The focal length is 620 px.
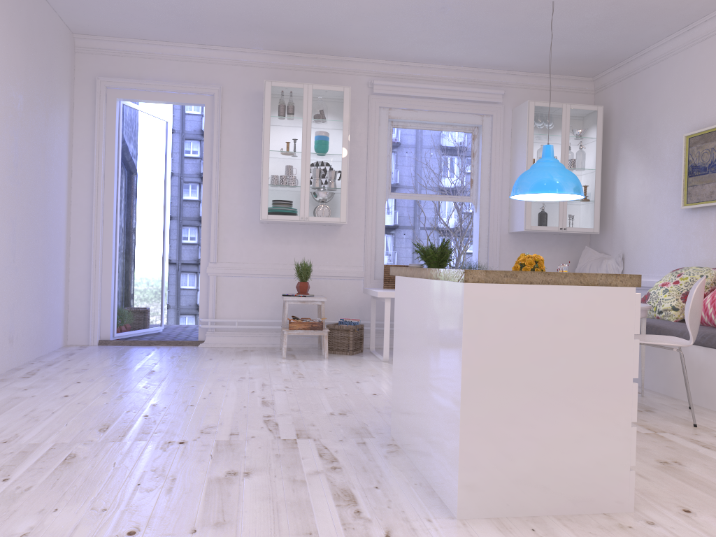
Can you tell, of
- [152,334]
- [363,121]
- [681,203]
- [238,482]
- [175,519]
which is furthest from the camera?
[152,334]

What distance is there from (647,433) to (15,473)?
2.99 metres

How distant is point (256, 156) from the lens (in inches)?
243

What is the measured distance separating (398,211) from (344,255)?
3.68 meters

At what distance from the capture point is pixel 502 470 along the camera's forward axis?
83.2 inches

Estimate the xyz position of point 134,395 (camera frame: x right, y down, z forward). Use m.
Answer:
(-1.38, 0.78, 3.83)

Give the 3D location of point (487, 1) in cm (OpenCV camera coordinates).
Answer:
(101, -208, 483)

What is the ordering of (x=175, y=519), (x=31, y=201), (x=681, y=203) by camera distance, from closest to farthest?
(x=175, y=519), (x=31, y=201), (x=681, y=203)

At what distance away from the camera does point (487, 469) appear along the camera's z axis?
210 cm

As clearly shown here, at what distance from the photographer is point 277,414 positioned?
3443 mm

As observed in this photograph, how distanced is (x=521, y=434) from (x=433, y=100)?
4912 mm

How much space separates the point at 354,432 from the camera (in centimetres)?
313

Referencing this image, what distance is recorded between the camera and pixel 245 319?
20.2ft

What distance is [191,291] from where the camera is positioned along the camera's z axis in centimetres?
933

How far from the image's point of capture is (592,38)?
5.55m

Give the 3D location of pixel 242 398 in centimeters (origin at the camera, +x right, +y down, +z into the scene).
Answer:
(-71, 80, 382)

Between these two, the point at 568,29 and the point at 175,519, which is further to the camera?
the point at 568,29

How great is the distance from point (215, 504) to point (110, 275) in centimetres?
436

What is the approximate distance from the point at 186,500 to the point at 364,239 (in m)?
4.37

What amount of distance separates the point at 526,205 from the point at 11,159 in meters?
4.54

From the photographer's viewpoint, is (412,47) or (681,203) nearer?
(681,203)

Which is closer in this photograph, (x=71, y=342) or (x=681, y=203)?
(x=681, y=203)

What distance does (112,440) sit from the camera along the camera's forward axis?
2878 mm
